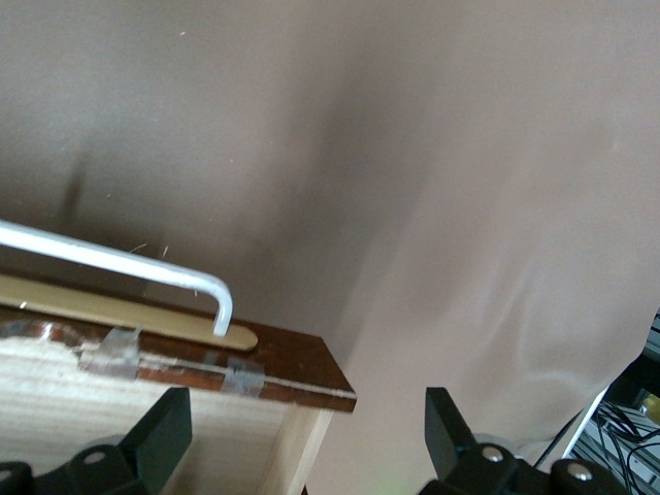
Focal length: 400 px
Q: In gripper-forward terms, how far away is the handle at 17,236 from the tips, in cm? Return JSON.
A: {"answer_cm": 4}
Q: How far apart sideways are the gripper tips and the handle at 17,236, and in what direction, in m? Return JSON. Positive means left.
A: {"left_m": 0.15}
